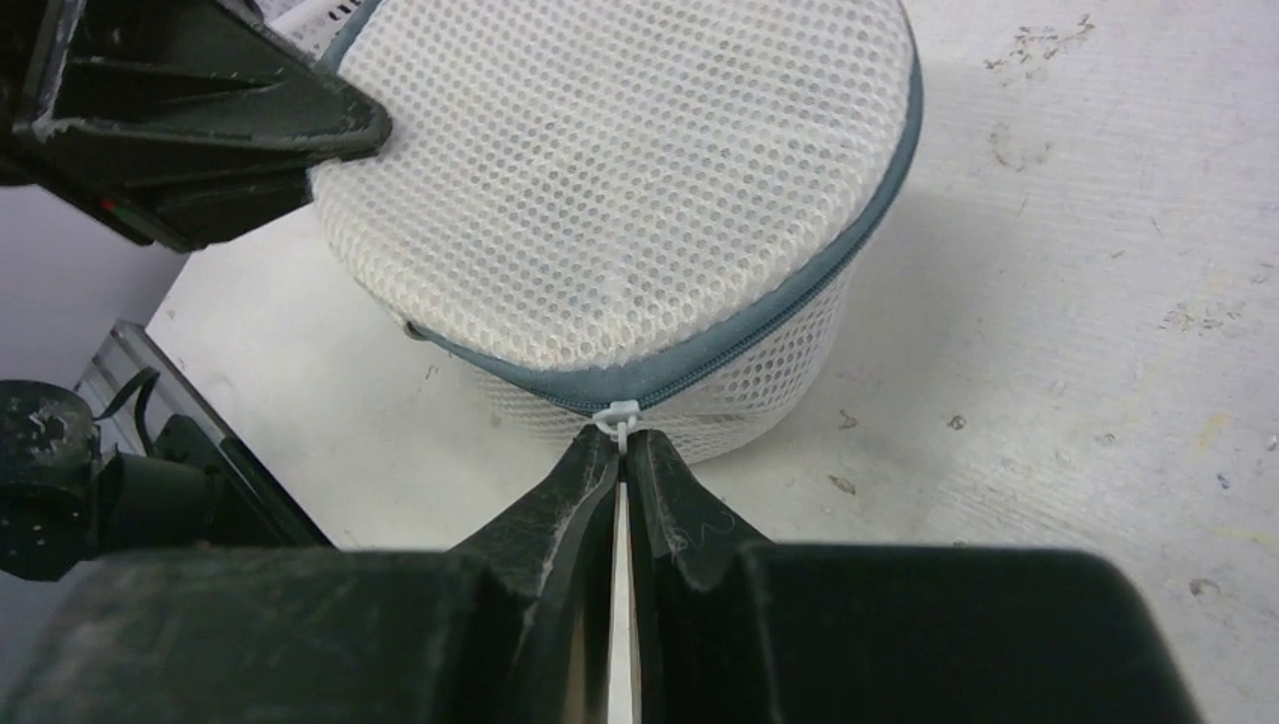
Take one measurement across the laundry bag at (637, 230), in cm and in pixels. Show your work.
Physical size ≈ 13.6 cm
Edges: (325, 230), (874, 230)
Size in pixels = 874 - 325 = 549 px
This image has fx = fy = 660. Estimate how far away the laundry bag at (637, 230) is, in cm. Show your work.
Depth = focal length * physical size / size in pixels = 660 * 13.6 / 549 = 16.3 cm
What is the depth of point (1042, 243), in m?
0.232
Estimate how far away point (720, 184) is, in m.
0.151
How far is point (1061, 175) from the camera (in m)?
0.237
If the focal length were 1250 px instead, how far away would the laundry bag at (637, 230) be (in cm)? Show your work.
Depth = focal length * physical size / size in pixels = 1250 * 13.6 / 549 = 31.0 cm
